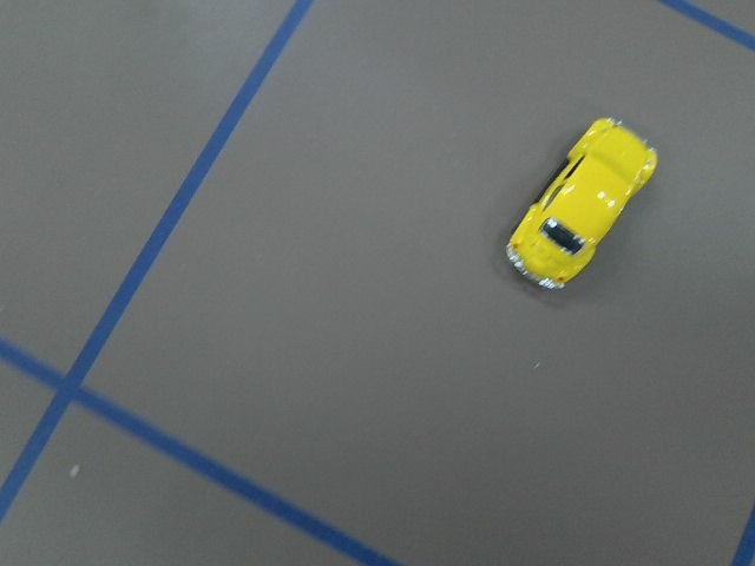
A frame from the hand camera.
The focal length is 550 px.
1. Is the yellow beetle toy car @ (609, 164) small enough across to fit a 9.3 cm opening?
yes
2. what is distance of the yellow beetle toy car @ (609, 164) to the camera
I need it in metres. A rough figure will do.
0.31 m
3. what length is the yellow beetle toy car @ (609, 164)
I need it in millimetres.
103 mm
